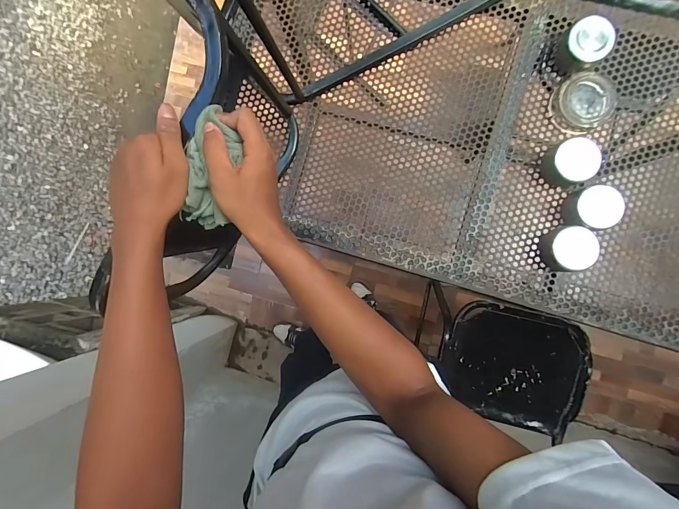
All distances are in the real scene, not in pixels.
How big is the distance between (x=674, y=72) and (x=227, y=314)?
4.952 ft

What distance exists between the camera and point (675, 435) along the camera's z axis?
1.523 meters

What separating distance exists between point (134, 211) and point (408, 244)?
0.469m

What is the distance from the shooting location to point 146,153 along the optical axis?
30.8 cm

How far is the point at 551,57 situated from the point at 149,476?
0.845 metres

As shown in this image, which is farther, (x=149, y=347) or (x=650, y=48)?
(x=650, y=48)

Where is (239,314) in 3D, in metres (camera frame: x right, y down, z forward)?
(-0.443, 0.266, 1.427)

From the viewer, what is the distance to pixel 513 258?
2.030 ft

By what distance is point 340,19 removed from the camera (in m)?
0.656

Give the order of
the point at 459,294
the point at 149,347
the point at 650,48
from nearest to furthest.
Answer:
1. the point at 149,347
2. the point at 650,48
3. the point at 459,294

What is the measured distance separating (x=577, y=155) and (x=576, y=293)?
0.825ft

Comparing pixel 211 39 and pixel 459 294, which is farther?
pixel 459 294

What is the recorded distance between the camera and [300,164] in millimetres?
666

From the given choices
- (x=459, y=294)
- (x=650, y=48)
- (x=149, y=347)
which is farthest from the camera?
(x=459, y=294)

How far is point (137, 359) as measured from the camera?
0.277m

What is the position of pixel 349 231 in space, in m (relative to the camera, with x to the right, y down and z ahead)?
(0.021, -0.046, 0.649)

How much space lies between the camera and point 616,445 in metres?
1.443

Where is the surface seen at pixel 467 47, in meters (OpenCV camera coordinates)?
(0.251, -0.407, 0.633)

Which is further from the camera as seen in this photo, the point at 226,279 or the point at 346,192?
the point at 226,279

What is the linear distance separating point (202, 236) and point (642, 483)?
71.4cm

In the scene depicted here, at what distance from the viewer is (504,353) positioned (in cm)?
88.5

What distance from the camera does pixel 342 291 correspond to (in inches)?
13.30

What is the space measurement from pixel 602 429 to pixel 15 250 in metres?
2.740
